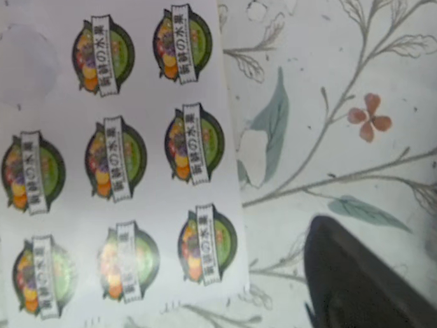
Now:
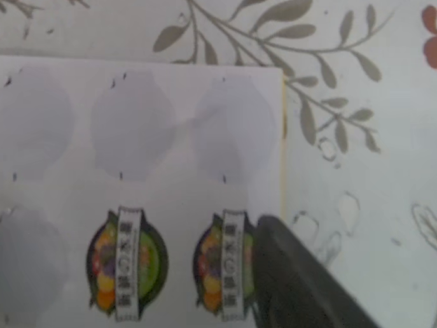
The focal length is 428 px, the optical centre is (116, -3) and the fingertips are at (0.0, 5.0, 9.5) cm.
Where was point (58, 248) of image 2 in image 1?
[49, 51]
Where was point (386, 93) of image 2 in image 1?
out of view
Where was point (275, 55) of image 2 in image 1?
out of view
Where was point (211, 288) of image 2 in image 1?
[169, 63]
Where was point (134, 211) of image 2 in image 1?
[103, 17]
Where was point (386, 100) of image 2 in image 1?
out of view
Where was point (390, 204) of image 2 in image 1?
out of view
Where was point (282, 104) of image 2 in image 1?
out of view
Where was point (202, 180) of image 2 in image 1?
out of view
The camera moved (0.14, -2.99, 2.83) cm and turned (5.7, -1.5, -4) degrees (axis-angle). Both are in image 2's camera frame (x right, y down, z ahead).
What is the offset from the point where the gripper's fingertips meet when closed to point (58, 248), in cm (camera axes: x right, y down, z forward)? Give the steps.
Match in image 1: (49, 51)
Lens distortion: small
With the camera's turn undone = (49, 51) rotated by (-5.7, 1.5, 4) degrees = (54, 90)
Disparity in y = 90 - 248 = -158 px
Pixels from centre = 90 - (-3) = 93 px
Depth = (focal length * move down - pixels from centre * move ahead) / disparity = (428 * (-2.99) - 93 * 2.83) / (-158) = (-1279.72 - 263.19) / (-158) = -1542.91 / (-158) = 9.8 cm
Right of the camera: about -1.3 cm
Down from the camera: about 5.4 cm
From the fingertips = (right, down, depth) - fingertips = (-1.3, 5.4, 9.8) - (0.0, 5.0, 9.5) = (-1.3, 0.4, 0.3) cm
Between the fingers? yes
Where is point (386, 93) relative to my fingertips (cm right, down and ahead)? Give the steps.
Match in image 1: out of view, so can't triangulate
Depth by eye: about 10.2 cm
Right of the camera = (x - centre x) * depth / focal length = (386 - 116) * 10.2 / 428 = 6.4 cm
Down from the camera = (y - centre y) * depth / focal length = (93 - (-3)) * 10.2 / 428 = 2.3 cm
From the fingertips = (right, down, depth) - fingertips = (6.4, 2.3, 10.2) - (0.0, 5.0, 9.5) = (6.4, -2.7, 0.7) cm
Between the fingers? no
